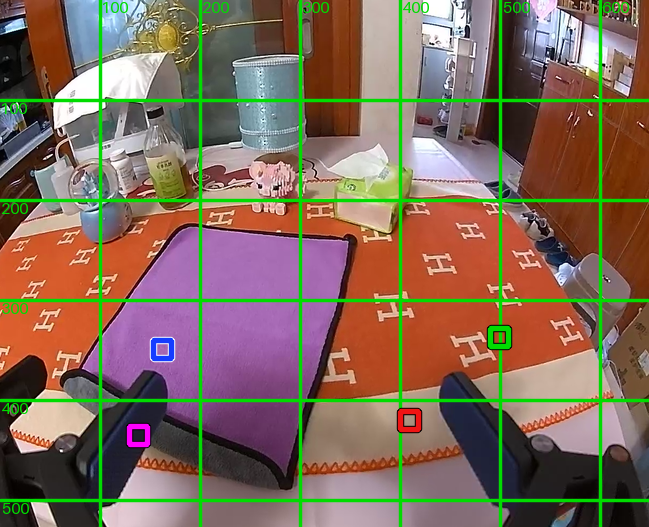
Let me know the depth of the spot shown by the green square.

36.3 centimetres.

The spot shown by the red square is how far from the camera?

29.2 centimetres.

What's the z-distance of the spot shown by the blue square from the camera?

34.2 centimetres.

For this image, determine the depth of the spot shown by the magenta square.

8.1 centimetres.

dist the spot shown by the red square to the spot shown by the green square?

16.7 centimetres.

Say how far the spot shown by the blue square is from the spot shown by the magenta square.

29.6 centimetres.

